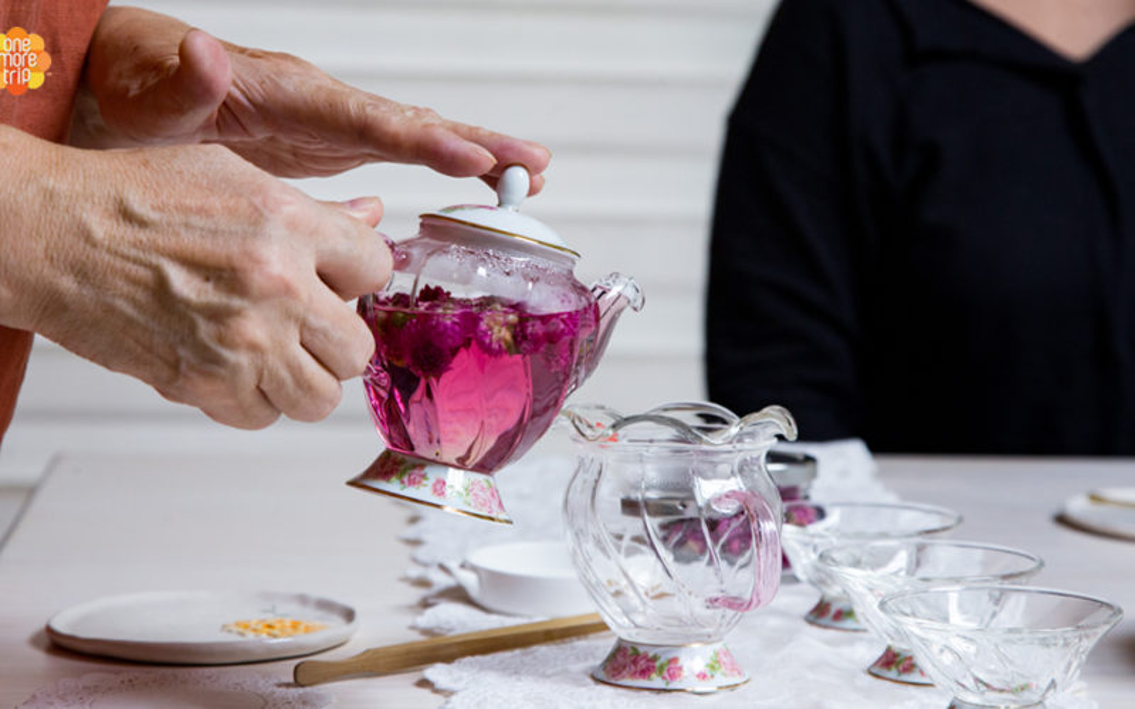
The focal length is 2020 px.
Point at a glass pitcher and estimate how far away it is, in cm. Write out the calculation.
Position in the image: (674, 533)
Edges: (674, 687), (677, 403)
Span in pixels = √((677 − 674)² + (687 − 403)²) = 284 px
True span ≈ 12.4 cm
Depth = focal length × true span ÷ span in pixels = 2020 × 12.4 ÷ 284 = 88.2 cm
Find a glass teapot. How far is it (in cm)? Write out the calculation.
Position in the image: (478, 349)
Edges: (413, 499), (527, 170)
Span in pixels = √((527 − 413)² + (499 − 170)²) = 348 px
True span ≈ 14.8 cm
Depth = focal length × true span ÷ span in pixels = 2020 × 14.8 ÷ 348 = 85.9 cm
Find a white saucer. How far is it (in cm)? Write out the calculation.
Position in the image: (197, 626)
Edges: (47, 628), (356, 623)
Span in pixels = √((356 − 47)² + (628 − 623)²) = 309 px
True span ≈ 14.4 cm
Depth = focal length × true span ÷ span in pixels = 2020 × 14.4 ÷ 309 = 94.1 cm
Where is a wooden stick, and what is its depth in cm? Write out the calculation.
Position in the image: (447, 650)
Edges: (294, 675), (600, 621)
Span in pixels = √((600 − 294)² + (675 − 621)²) = 311 px
True span ≈ 13.9 cm
Depth = focal length × true span ÷ span in pixels = 2020 × 13.9 ÷ 311 = 90.3 cm
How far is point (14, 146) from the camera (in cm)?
78.3
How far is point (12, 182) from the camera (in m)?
0.777
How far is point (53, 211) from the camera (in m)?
0.780
